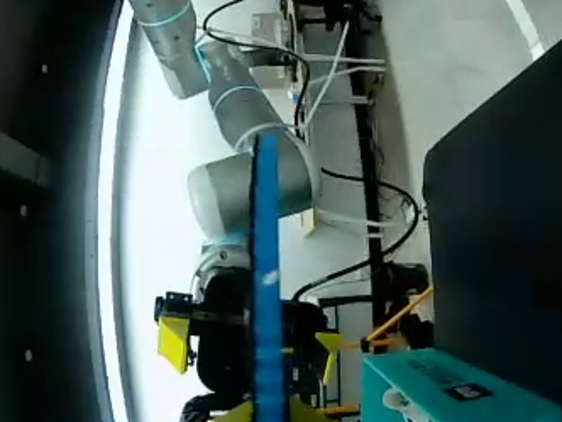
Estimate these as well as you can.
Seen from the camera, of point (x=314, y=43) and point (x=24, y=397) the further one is point (x=314, y=43).
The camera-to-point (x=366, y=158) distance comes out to 3.40 metres.
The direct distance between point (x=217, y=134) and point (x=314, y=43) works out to 1.38 metres.
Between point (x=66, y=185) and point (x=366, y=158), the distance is 2.90 metres.
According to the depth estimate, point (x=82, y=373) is 2.74 metres from the camera.
